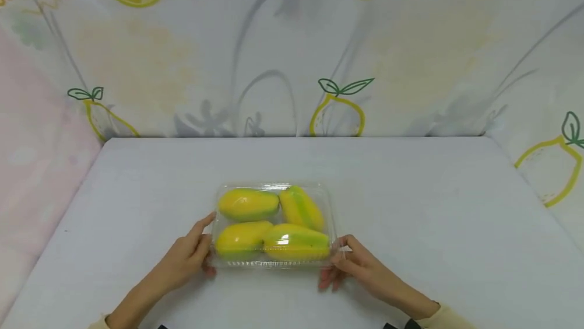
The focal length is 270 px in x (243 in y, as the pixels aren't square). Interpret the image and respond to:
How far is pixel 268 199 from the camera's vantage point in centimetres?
48.2

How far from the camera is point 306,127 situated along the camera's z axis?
2.269ft

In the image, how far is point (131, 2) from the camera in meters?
0.443

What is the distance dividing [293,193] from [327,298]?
0.199 m

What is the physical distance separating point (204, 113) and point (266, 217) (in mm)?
329

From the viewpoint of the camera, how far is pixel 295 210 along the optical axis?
487 millimetres

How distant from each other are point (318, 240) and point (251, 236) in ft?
0.353

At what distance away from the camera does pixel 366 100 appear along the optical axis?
0.630 meters

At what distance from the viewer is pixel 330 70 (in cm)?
58.2

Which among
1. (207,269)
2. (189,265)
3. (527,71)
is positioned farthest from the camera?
(527,71)

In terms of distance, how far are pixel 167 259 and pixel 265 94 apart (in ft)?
1.369

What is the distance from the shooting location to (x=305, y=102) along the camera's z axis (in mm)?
639

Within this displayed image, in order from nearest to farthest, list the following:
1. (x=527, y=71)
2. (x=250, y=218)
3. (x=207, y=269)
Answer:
(x=207, y=269)
(x=250, y=218)
(x=527, y=71)

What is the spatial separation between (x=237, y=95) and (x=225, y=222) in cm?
31.5

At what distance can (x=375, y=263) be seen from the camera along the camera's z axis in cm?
40.2

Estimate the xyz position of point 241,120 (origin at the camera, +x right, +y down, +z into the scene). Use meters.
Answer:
(-0.123, -0.118, 0.664)

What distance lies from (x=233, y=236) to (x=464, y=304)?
15.40 inches

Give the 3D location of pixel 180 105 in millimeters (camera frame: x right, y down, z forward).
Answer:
(-255, -152, 616)

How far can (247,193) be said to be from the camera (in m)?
0.482

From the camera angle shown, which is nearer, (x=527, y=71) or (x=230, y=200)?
(x=230, y=200)

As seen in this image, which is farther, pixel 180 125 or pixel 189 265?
pixel 180 125

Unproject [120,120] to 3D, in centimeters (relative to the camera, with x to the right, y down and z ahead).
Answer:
(-41.7, -12.1, 64.1)

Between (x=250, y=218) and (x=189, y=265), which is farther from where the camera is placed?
(x=250, y=218)
